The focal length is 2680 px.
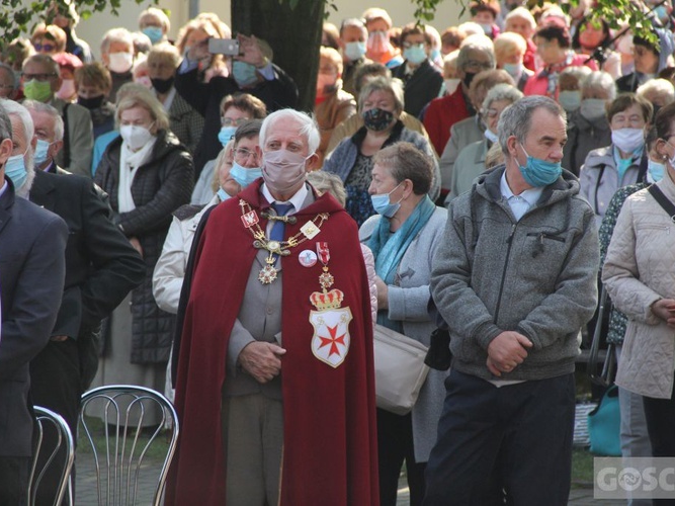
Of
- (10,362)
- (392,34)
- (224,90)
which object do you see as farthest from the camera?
(392,34)

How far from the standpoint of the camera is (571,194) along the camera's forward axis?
11.3 meters

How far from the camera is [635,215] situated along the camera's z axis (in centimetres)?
1299

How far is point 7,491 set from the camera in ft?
30.3

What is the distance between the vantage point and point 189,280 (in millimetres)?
11151

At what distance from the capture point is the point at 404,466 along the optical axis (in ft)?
58.9

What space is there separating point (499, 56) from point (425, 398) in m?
12.8

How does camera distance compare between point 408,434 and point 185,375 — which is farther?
point 408,434

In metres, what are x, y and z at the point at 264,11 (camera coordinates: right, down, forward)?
(-0.55, -1.83, 20.27)

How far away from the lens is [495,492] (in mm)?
11599

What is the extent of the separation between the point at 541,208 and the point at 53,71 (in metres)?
12.8

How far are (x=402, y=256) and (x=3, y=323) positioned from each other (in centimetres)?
443

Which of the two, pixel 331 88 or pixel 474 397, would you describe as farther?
pixel 331 88

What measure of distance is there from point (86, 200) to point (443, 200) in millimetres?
8784

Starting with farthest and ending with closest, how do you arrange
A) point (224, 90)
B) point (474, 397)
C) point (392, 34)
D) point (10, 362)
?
1. point (392, 34)
2. point (224, 90)
3. point (474, 397)
4. point (10, 362)

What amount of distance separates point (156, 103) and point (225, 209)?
27.1ft

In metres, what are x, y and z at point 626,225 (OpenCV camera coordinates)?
(1.41, -0.14, 13.06)

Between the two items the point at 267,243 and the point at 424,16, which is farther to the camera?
the point at 424,16

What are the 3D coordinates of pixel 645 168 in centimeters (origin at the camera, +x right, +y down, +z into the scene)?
(184, -51, 1602)

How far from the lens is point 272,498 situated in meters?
10.6

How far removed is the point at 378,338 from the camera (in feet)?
42.3

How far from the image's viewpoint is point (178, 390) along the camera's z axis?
10792 millimetres

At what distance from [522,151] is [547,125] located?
0.53ft
